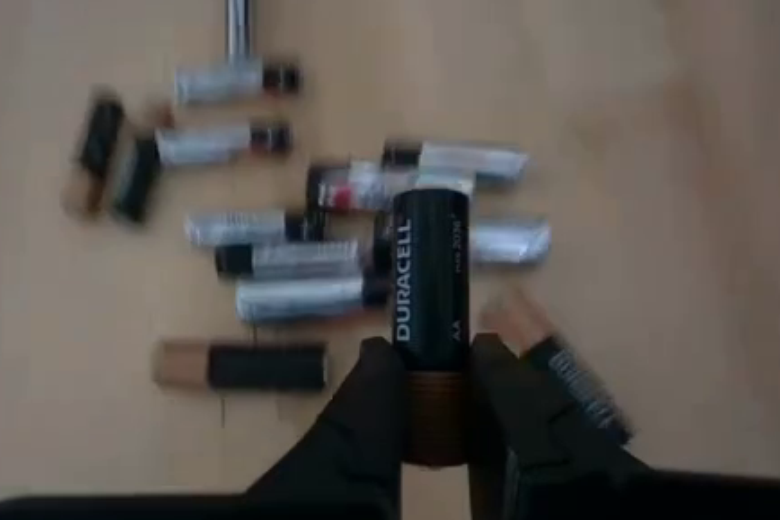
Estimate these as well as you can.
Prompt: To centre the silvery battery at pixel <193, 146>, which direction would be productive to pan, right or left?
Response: Left

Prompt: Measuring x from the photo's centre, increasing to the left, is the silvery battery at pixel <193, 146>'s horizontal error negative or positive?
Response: Positive

